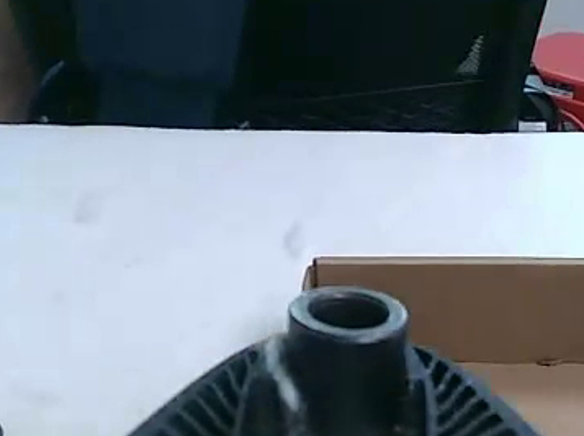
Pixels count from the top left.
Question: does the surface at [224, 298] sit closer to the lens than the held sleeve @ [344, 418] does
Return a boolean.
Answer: false

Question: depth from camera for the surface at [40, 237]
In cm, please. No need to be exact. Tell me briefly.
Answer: In camera coordinates, the surface at [40, 237] has a depth of 37 cm.

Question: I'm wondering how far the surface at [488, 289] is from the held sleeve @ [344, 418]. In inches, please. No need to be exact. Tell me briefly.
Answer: The distance separating the held sleeve @ [344, 418] and the surface at [488, 289] is roughly 6 in.

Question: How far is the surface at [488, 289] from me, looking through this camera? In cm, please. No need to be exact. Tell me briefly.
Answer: The surface at [488, 289] appears at a camera distance of 26 cm.

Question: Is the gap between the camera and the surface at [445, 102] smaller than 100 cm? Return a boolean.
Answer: true

